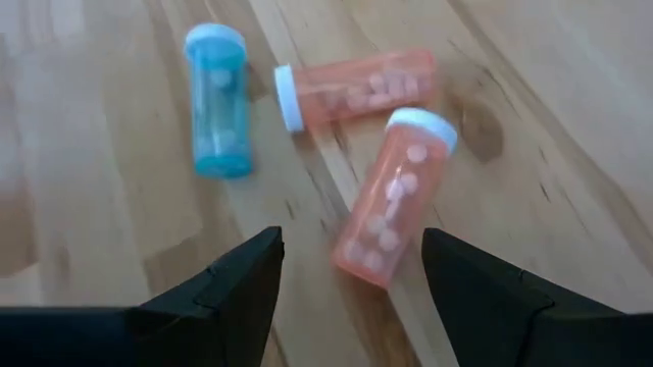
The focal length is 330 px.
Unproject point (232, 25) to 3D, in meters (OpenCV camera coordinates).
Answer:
(-0.050, -0.084, 0.172)

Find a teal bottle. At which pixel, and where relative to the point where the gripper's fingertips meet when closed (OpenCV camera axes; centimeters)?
[220, 102], offset (-5.6, -5.5, 3.1)

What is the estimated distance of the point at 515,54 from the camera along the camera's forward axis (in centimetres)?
14.9

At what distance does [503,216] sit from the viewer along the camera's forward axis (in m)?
0.130

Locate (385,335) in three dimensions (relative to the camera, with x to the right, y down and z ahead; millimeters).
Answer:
(21, 56, 122)

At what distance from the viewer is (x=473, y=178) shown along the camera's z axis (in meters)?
0.135

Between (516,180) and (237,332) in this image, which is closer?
(237,332)

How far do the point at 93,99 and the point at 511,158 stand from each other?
0.662ft

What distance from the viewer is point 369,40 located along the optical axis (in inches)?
6.28

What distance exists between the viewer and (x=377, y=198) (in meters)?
0.126

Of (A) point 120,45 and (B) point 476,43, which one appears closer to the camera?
(B) point 476,43

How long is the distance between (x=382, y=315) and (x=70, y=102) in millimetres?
184

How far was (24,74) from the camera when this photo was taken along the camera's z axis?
177mm

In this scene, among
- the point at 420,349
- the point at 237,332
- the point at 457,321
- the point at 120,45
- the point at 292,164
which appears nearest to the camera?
the point at 237,332

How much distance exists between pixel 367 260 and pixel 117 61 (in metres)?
0.165

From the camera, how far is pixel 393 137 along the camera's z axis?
125 mm

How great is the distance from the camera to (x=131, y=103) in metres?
0.164

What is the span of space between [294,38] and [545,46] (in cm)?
11.7
